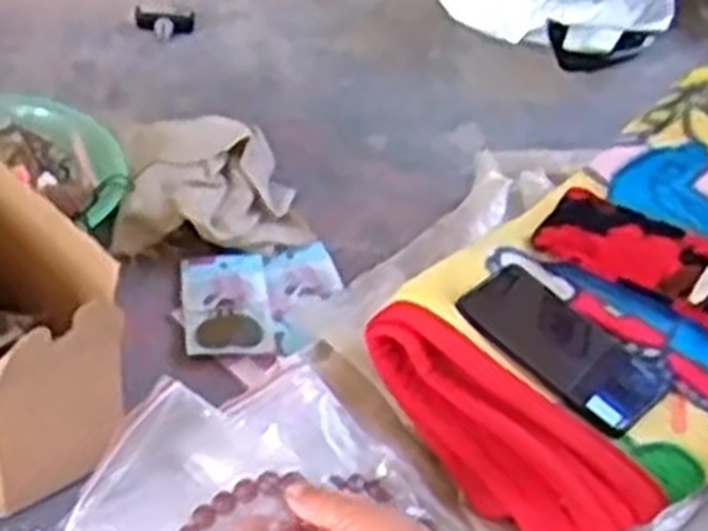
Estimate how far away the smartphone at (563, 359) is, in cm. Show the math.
Opposite edges: (484, 279), (645, 414)
Actual size across the line of sight ≈ 16.5 cm
Size in the image = √((645 − 484)² + (414 − 279)²) = 210 px
Focal length ≈ 1130 px
Distance from the camera = focal length × actual size / size in the image = 1130 × 16.5 / 210 = 88.8 cm
